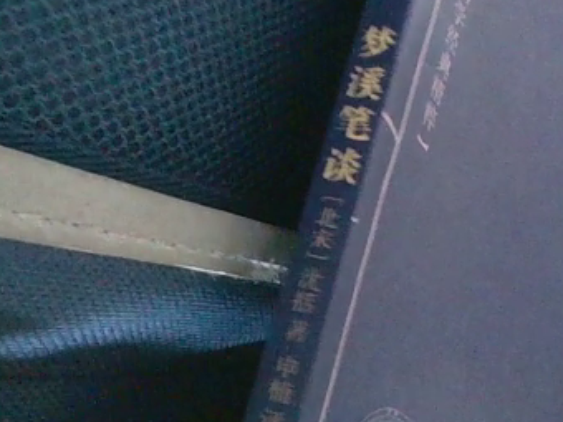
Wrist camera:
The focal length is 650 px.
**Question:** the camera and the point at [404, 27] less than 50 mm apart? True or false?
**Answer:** False.

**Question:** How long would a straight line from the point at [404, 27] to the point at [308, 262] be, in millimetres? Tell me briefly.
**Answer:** Straight line: 33 mm.

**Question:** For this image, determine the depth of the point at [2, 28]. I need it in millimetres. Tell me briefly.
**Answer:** It's about 80 mm away.

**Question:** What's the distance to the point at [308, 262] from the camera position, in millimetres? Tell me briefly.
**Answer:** Approximately 79 mm.

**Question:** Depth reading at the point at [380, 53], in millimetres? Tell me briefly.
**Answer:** Roughly 83 mm from the viewpoint.

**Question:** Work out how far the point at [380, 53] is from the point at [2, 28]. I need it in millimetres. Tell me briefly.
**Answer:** 44 mm

